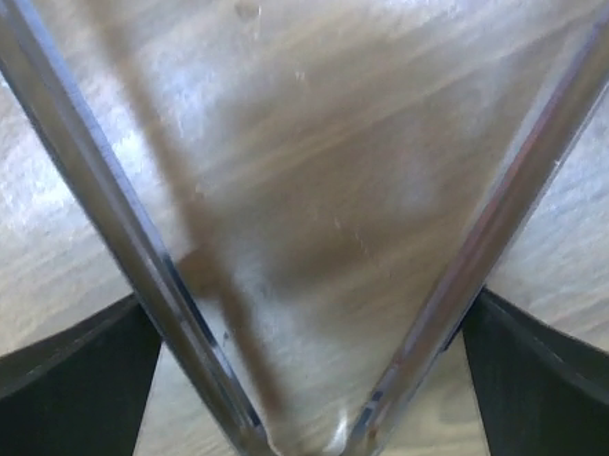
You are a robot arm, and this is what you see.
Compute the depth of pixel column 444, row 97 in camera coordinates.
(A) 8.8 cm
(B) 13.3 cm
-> (B) 13.3 cm
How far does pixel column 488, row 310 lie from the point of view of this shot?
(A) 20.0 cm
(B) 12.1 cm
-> (B) 12.1 cm
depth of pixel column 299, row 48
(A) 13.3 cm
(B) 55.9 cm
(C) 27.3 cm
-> (A) 13.3 cm
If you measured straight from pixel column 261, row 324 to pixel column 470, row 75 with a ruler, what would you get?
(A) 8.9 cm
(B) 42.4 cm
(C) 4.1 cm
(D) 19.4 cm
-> (A) 8.9 cm
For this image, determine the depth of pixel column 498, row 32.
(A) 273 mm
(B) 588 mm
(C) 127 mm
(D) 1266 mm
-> (C) 127 mm
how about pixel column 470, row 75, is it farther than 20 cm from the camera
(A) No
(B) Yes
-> (A) No
